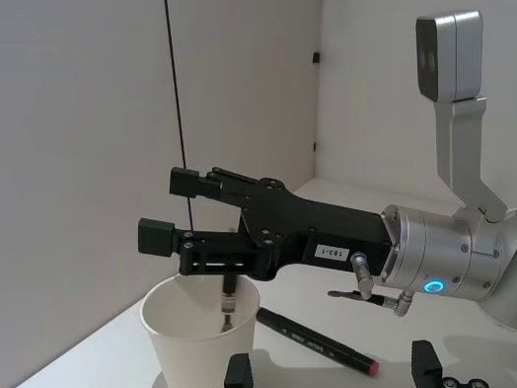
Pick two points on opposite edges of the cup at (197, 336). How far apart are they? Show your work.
Physical size ≈ 7.6 cm
Edge pixels: (156, 353), (256, 313)
Size in pixels = √((256 - 156)² + (353 - 313)²) = 108 px
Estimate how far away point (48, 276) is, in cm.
36.1
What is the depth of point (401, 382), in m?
0.39
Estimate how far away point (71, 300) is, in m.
0.39
